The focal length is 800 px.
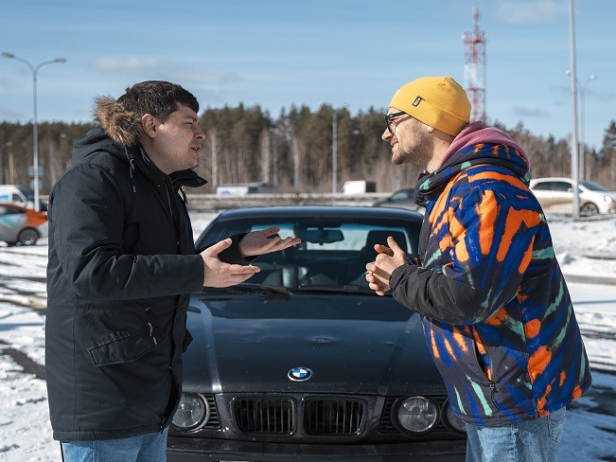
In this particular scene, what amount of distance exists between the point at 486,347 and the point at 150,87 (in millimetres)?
1241

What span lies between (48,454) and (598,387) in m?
4.15

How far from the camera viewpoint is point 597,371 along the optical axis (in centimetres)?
689

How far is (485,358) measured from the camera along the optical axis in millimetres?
2239

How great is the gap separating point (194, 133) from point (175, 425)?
1594 millimetres

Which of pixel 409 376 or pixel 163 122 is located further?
pixel 409 376

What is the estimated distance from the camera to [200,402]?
354cm

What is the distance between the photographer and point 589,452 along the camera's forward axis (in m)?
4.63

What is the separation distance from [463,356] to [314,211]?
3.30m

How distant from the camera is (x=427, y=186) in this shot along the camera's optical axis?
2.39 metres

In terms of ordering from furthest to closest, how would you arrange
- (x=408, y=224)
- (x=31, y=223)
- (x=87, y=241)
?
(x=31, y=223) > (x=408, y=224) > (x=87, y=241)

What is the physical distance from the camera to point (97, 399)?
88.2 inches

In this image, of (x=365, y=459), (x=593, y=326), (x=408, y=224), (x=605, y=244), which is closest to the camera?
(x=365, y=459)

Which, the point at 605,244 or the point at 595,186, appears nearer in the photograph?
the point at 605,244

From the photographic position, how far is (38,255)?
19.5 meters

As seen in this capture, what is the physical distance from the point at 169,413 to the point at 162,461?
0.81ft

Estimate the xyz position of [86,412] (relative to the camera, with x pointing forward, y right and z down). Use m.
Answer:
(2.24, -0.62, 0.51)

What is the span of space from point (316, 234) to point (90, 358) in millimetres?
3116

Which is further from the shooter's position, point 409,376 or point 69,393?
point 409,376

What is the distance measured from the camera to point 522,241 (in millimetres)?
2179

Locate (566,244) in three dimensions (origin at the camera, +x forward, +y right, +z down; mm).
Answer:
(20277, 6511, 346)

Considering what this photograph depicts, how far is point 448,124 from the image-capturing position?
2500mm

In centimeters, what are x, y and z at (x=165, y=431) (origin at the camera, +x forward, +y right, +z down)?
(254, -45, 63)
